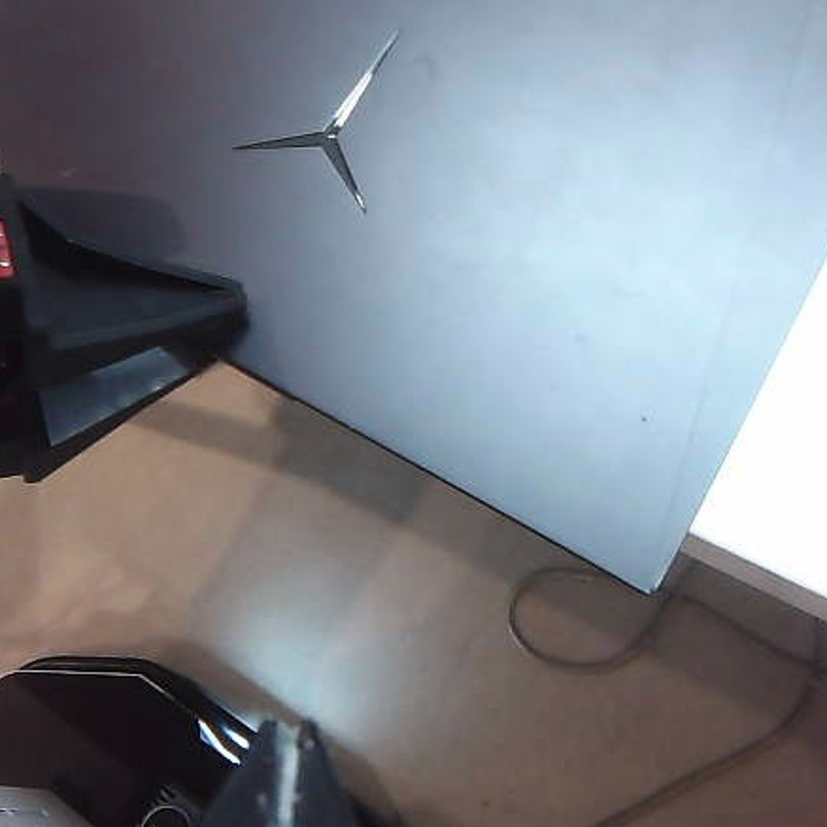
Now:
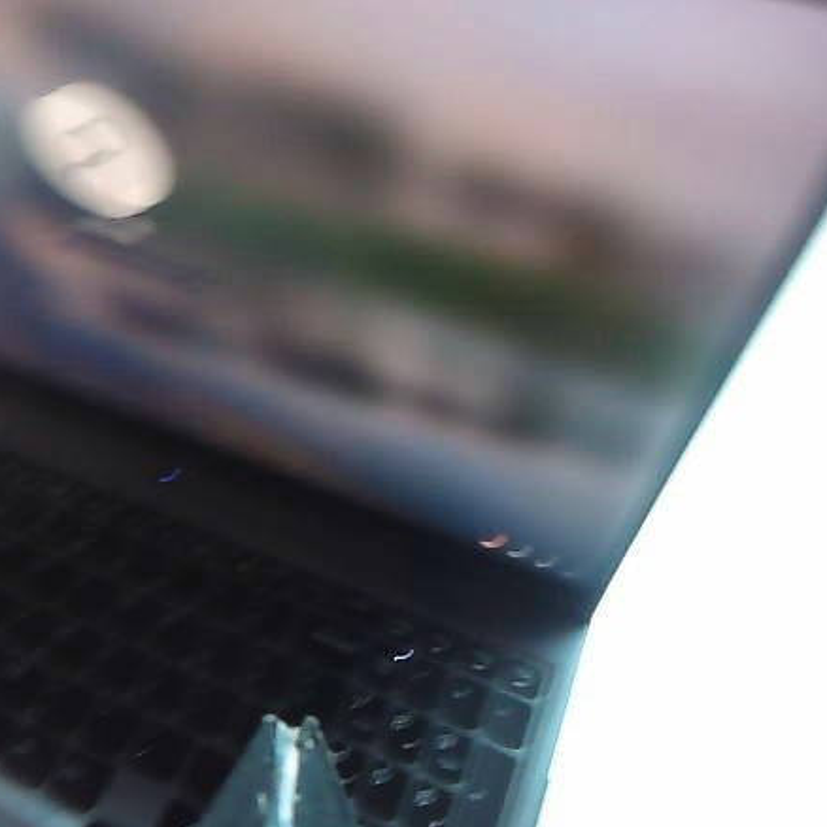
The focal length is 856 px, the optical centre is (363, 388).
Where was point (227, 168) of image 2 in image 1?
out of view
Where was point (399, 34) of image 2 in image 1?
out of view
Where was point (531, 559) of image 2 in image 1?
out of view
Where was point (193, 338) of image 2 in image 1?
out of view
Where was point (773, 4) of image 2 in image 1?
out of view
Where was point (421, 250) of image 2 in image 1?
out of view
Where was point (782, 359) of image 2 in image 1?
out of view
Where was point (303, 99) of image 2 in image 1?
out of view
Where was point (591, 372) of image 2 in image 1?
out of view
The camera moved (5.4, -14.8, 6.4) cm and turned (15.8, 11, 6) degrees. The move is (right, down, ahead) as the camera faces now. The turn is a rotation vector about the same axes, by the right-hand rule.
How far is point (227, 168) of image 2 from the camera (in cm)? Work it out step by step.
Match in image 1: out of view, so can't triangulate
Depth ≈ 22.1 cm
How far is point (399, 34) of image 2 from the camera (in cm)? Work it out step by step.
Match in image 1: out of view, so can't triangulate
Depth ≈ 17.3 cm
